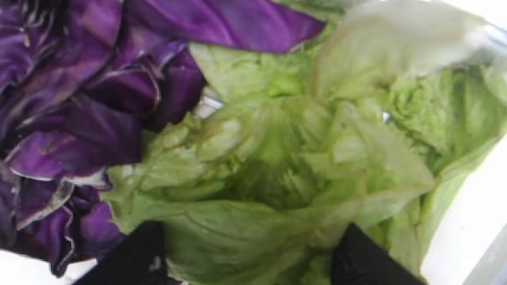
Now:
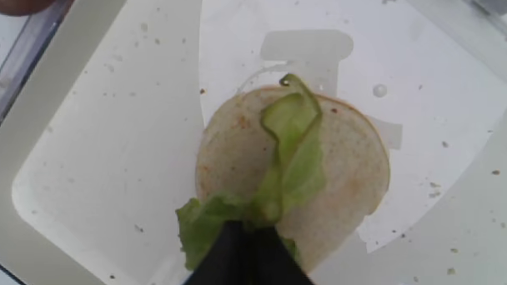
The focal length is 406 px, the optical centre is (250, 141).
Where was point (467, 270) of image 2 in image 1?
out of view
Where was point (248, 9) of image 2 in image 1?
out of view
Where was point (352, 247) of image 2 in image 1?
out of view
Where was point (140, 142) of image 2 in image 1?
out of view
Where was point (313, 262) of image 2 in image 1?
out of view
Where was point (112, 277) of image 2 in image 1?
out of view
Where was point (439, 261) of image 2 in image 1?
out of view
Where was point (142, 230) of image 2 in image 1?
out of view
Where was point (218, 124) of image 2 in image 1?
out of view
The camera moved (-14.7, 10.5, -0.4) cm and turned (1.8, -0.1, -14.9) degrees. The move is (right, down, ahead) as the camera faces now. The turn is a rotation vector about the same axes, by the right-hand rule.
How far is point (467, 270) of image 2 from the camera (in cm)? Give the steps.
In image 1: out of view, so can't triangulate
Depth ≈ 19.7 cm
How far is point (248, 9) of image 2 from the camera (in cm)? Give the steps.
In image 1: out of view, so can't triangulate
Depth ≈ 18.4 cm
